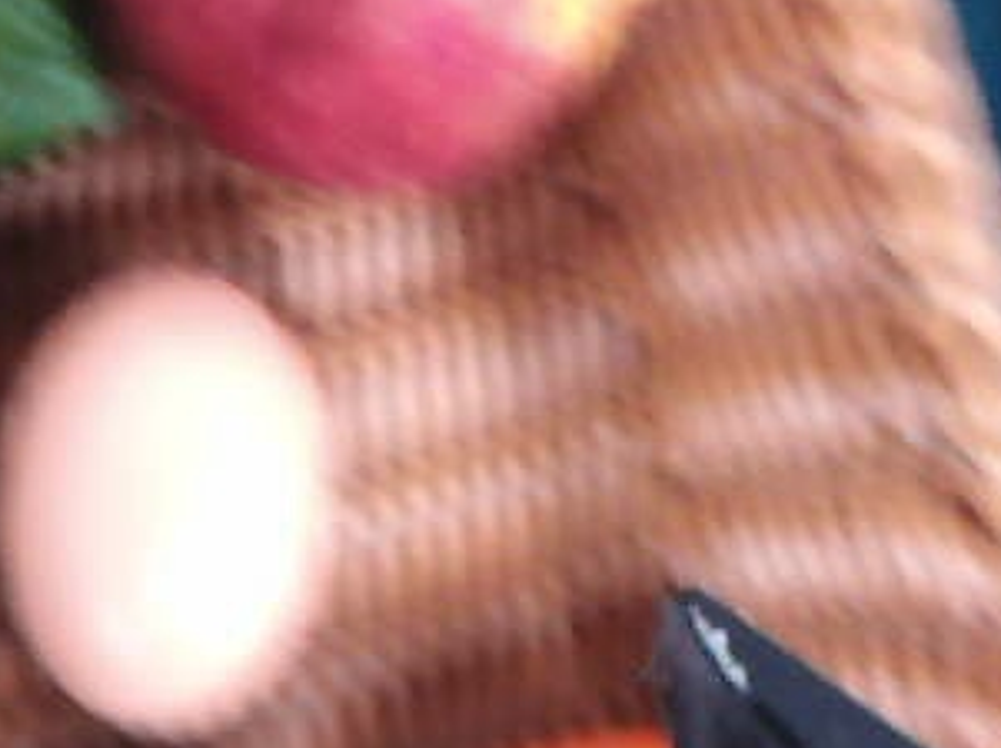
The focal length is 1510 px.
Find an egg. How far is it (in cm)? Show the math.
Pixel: (157, 490)
Endpoints: (159, 270), (159, 736)
Size in pixels = 736 - 270 = 466 px
Real size ~ 6.1 cm
Distance from the camera = focal length * real size / size in pixels = 1510 * 6.1 / 466 = 19.8 cm
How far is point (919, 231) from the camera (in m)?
0.189
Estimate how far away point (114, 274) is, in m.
0.233
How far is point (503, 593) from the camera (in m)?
0.232
